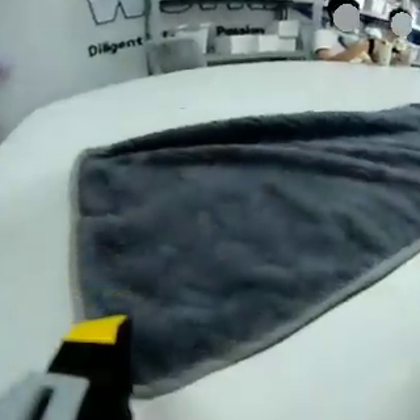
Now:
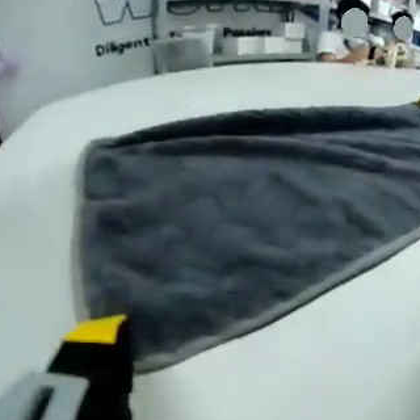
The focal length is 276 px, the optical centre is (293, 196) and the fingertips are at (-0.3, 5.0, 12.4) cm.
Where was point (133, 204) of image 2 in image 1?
[129, 220]
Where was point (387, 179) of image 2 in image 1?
[386, 188]
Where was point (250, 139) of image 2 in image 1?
[246, 148]
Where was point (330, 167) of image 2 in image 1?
[328, 177]
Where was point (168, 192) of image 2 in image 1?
[164, 206]
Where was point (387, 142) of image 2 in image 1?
[385, 148]
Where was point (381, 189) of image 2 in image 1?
[380, 200]
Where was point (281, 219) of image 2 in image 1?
[280, 236]
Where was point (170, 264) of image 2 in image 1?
[170, 284]
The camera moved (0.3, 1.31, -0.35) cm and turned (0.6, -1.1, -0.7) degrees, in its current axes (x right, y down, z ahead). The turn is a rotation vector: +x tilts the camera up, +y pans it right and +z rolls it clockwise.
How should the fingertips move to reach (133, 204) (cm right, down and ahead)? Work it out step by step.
In image 1: (129, 220)
Lens distortion: too large to triangulate
Estimated depth ≈ 19.8 cm
Right of the camera ≈ -13.1 cm
Down from the camera ≈ 0.6 cm
From the fingertips = (right, down, depth) − fingertips = (-13.1, 0.6, 19.8) − (-0.3, 5.0, 12.4) = (-12.8, -4.4, 7.4) cm
Between the fingers? no
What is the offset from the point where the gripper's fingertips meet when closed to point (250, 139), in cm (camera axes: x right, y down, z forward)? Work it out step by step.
In image 1: (246, 148)
Lens distortion: small
Without the rotation = (246, 148) rotated by (-0.6, 1.1, 0.7) degrees = (252, 151)
Parallax in y = 151 − 139 = 12 px
Pixels from centre = 151 − 196 = -45 px
Depth = (focal length × move down − pixels from centre × move ahead) ÷ parallax = (276 × 1.31 − (-45) × (-0.35)) ÷ 12 = (361.56 − 15.75) ÷ 12 = 345.81 ÷ 12 = 28.8 cm
Right of the camera = (x − centre x) × depth ÷ focal length = (250 − 293) × 28.8 ÷ 276 = -4.5 cm
Down from the camera = (y − centre y) × depth ÷ focal length = (139 − 196) × 28.8 ÷ 276 = -5.9 cm
From the fingertips = (right, down, depth) − fingertips = (-4.5, -5.9, 28.8) − (-0.3, 5.0, 12.4) = (-4.2, -10.9, 16.4) cm
Between the fingers? no
